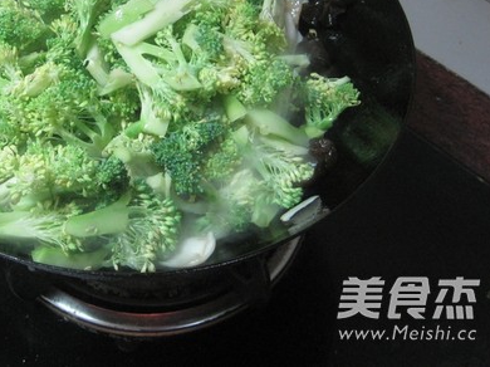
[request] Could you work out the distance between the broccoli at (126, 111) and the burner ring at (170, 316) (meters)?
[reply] 0.124 m.
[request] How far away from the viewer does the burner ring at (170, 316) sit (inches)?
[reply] 23.6 in.
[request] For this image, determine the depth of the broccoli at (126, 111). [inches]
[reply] 23.3 in.
